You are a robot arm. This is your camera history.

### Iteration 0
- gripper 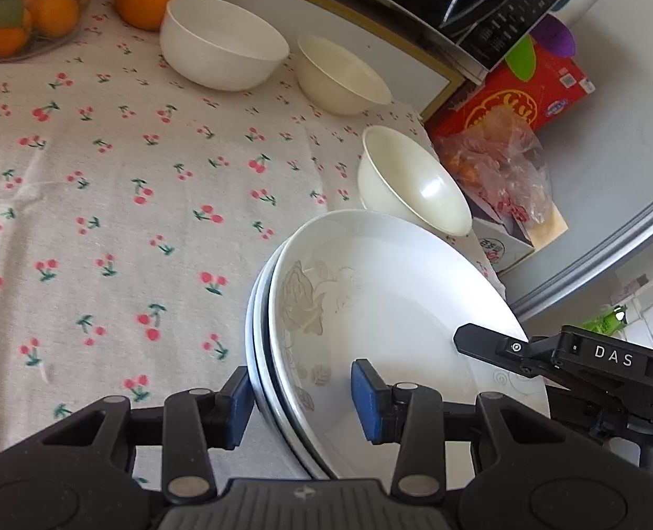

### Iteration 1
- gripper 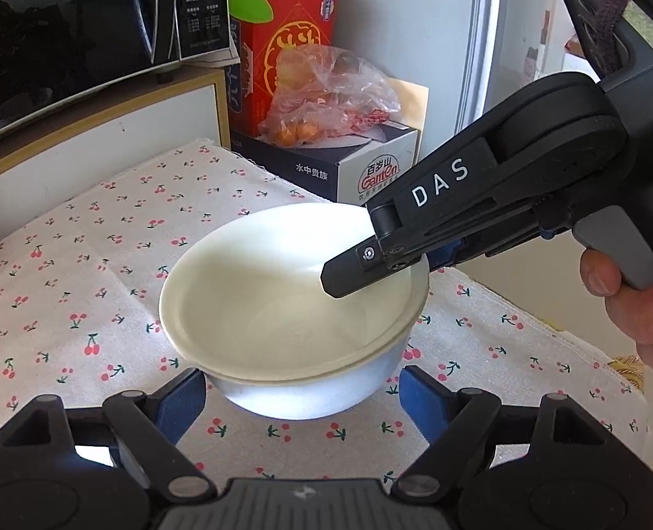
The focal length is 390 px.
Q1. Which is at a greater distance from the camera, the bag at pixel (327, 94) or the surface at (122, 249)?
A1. The bag at pixel (327, 94).

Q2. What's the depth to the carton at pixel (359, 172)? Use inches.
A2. ~25.6 in.

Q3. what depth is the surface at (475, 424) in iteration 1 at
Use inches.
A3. ~3.2 in.

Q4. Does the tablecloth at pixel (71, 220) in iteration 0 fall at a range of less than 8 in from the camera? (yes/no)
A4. Yes.

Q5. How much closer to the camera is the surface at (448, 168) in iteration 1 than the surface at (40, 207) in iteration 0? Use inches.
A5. 2.0 in.

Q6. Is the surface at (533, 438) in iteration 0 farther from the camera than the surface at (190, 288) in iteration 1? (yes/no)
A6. No.

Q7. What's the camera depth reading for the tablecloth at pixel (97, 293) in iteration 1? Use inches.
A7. ~10.6 in.

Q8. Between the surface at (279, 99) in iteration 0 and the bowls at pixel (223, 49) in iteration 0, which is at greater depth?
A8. The surface at (279, 99) in iteration 0.

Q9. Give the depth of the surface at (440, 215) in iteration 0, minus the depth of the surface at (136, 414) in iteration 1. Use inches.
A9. 9.6 in.

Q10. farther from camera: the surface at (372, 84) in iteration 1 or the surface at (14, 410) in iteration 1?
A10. The surface at (372, 84) in iteration 1.

